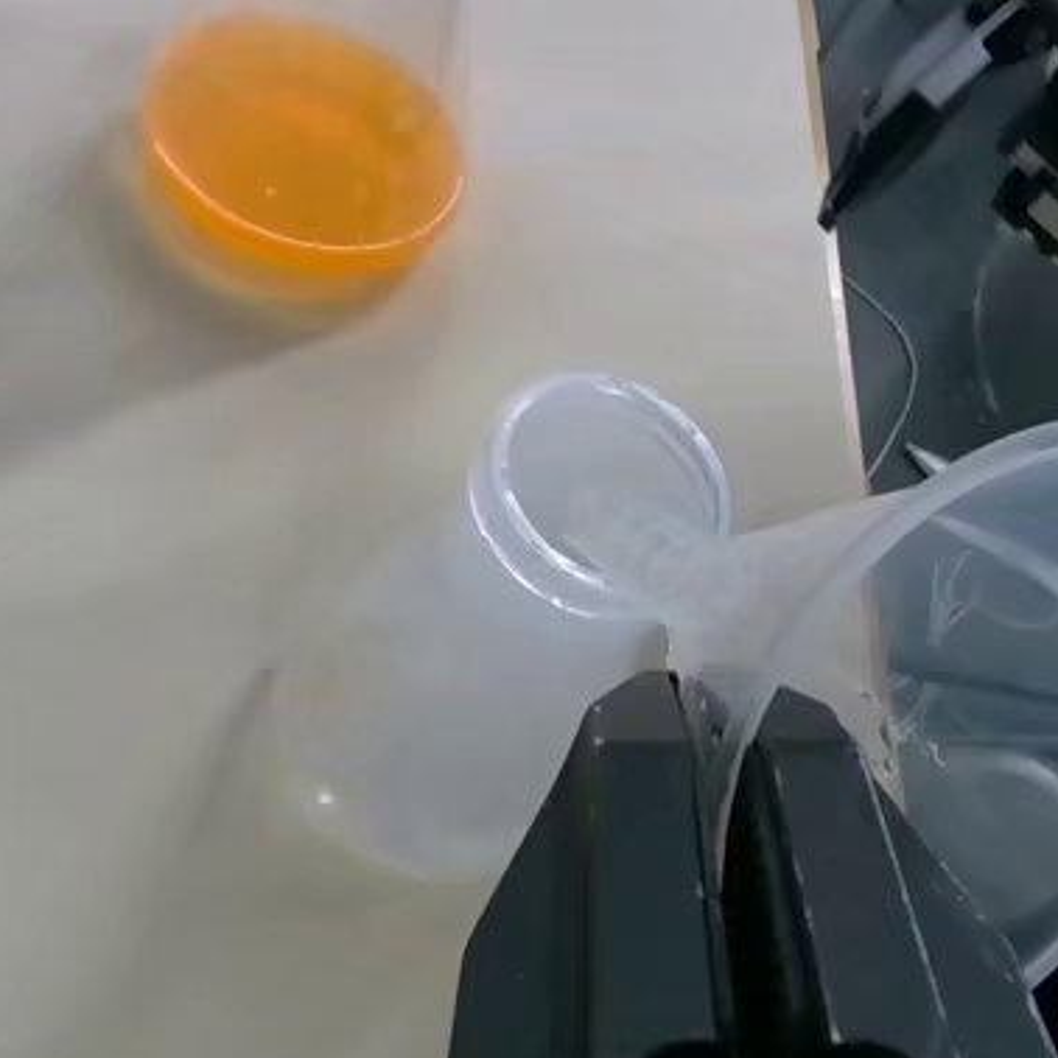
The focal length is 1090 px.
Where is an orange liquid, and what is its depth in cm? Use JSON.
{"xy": [362, 160], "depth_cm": 34.4}
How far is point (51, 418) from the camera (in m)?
0.28
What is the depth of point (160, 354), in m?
0.30
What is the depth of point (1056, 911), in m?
0.11
